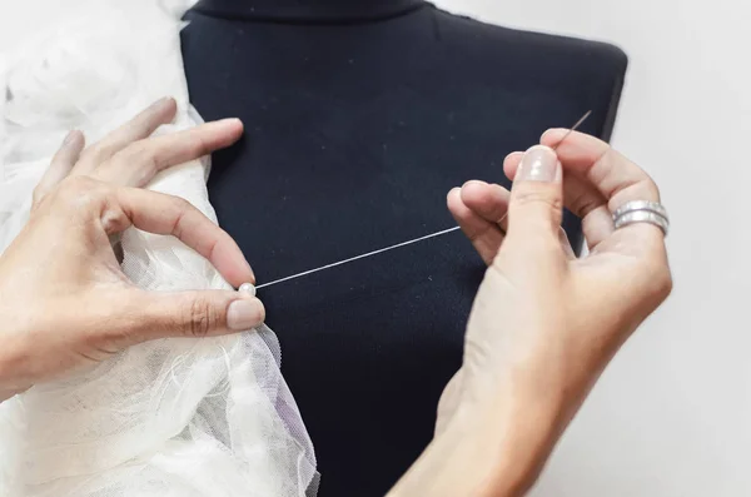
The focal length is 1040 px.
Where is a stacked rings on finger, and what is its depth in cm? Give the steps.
Pixel: (642, 214)
Edges: (613, 213), (669, 218)
Apparent span = sqrt((669 - 613)^2 + (218 - 213)^2) = 56 px
True span: about 2.1 cm
Distance from the camera = focal length * true span / apparent span = 1040 * 2.1 / 56 = 39.0 cm
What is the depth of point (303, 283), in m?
0.413
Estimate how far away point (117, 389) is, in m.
0.394
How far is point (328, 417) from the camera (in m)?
0.413
